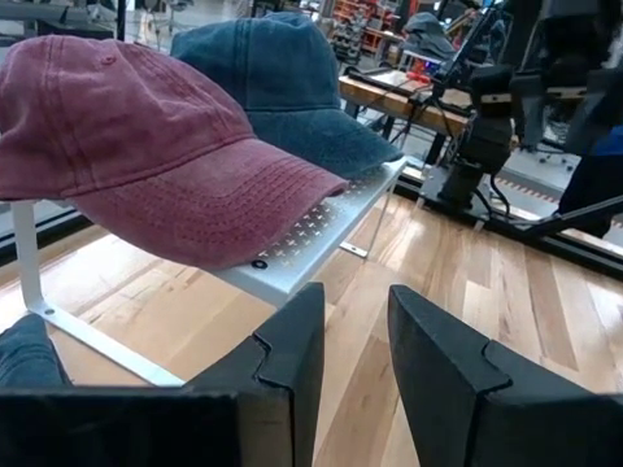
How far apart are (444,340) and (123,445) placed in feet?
0.179

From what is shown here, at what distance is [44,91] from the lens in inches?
8.94

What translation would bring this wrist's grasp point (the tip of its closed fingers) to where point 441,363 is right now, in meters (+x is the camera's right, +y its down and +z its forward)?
(0.010, 0.002, -0.039)

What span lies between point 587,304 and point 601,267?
6.25 inches

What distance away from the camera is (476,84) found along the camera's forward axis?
0.471 meters

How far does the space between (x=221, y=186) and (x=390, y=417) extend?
0.822ft

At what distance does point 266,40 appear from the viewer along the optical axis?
1.174ft

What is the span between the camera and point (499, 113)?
0.465 meters

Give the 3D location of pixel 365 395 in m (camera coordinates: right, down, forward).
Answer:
(0.049, 0.146, 0.375)

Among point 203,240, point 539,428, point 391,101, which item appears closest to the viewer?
point 539,428

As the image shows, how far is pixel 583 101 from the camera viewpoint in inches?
15.47

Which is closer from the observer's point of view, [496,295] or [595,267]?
[496,295]

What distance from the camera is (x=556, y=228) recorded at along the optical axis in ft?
2.461

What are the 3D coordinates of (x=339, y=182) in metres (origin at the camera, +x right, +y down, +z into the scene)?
(0.019, -0.034, 0.281)

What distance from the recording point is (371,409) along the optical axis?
0.362 meters

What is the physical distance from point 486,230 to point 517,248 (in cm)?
6.4

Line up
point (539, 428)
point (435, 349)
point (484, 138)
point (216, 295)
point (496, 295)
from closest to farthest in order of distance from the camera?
1. point (539, 428)
2. point (435, 349)
3. point (216, 295)
4. point (496, 295)
5. point (484, 138)

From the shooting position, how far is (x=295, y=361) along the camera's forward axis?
6.6cm

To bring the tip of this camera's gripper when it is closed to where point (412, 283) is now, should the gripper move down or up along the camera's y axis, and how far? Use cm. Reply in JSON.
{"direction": "down", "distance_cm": 4.6}

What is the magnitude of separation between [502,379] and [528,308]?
58.6 centimetres

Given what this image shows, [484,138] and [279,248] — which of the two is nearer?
[279,248]

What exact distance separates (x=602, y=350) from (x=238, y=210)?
20.79 inches

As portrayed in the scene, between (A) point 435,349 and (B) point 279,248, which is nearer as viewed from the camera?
(A) point 435,349

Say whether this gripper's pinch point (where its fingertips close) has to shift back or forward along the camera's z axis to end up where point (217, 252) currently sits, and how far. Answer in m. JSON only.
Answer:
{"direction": "forward", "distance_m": 0.120}

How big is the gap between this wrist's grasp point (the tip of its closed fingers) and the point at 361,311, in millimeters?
380

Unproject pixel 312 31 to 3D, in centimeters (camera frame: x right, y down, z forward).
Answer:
(0.1, -18.3, 38.1)

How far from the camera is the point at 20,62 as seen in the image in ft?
0.772
